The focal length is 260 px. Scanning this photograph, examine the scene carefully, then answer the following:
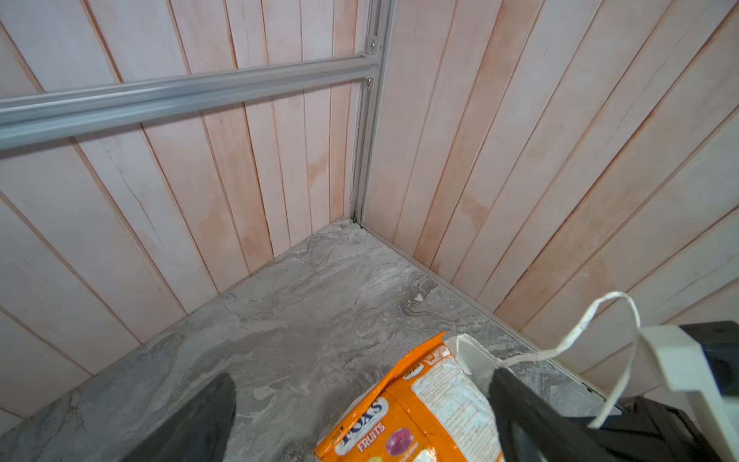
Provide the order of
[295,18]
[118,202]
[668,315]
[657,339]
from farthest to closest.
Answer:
[668,315], [295,18], [118,202], [657,339]

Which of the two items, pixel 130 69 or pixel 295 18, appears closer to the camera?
pixel 130 69

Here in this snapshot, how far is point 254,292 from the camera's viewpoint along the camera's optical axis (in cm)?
55.1

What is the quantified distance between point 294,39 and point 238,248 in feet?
1.184

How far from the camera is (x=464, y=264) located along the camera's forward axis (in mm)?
629

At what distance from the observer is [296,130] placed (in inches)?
19.33

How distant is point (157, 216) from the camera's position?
37.9 centimetres

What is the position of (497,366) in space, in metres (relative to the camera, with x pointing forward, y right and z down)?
(0.225, 0.117, 0.106)

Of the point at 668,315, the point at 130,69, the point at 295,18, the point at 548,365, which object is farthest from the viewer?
the point at 548,365

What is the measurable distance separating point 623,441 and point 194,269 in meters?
0.570

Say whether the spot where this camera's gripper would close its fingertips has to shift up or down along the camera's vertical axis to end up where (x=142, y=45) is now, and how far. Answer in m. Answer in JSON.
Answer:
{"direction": "up", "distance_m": 0.249}

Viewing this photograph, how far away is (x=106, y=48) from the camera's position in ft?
0.880

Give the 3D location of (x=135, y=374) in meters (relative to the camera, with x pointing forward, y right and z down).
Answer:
(0.423, -0.373, 0.211)

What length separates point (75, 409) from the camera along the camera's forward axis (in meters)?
0.384

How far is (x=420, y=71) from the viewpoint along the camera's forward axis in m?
0.494

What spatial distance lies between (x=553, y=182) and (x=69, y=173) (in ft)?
2.211

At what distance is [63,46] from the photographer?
0.248 m

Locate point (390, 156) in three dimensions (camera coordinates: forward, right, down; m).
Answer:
(0.622, 0.066, -0.179)

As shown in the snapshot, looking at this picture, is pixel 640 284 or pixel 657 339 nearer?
pixel 657 339

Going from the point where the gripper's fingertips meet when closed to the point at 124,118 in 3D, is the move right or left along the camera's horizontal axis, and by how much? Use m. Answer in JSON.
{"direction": "left", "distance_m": 0.251}

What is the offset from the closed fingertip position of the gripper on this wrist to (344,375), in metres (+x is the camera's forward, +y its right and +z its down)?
(0.365, -0.034, 0.182)

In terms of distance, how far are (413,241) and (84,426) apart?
2.216ft

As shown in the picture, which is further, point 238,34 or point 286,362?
point 286,362

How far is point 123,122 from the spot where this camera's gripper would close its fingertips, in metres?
0.349

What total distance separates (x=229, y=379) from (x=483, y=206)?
543 mm

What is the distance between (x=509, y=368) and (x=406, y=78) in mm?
573

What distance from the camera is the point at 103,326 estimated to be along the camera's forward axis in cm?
39.2
